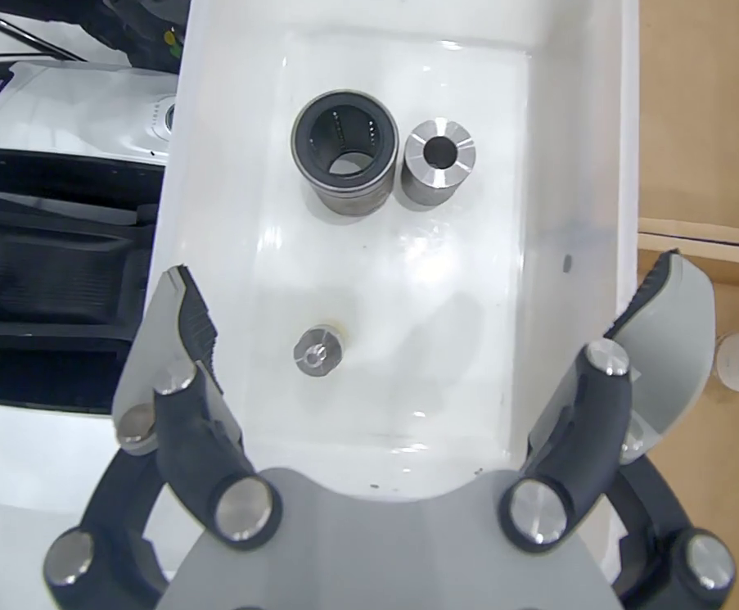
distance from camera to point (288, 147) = 24.9cm.
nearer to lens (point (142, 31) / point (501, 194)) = Point (501, 194).
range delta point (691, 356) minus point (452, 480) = -17.9cm.
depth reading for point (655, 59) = 22.7cm.
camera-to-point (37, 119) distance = 47.8cm.
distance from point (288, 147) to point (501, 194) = 14.4cm.
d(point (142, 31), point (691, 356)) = 79.5cm.
